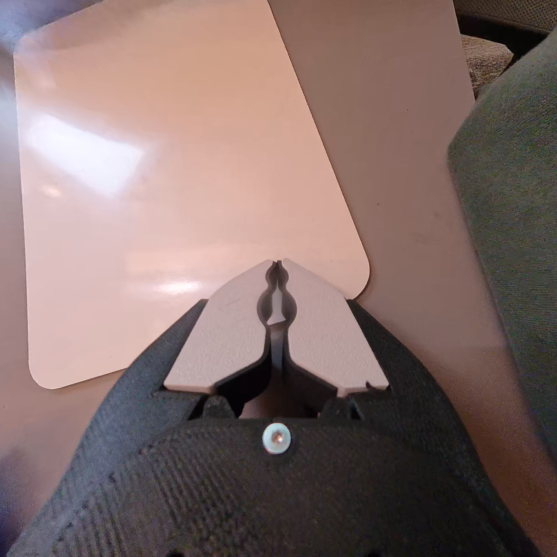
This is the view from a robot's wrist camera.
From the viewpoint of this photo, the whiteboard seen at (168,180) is 17.1 centimetres away.
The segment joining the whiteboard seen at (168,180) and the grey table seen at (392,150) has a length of 15.7 centimetres.
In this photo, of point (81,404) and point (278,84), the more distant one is point (278,84).
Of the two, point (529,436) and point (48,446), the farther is point (48,446).
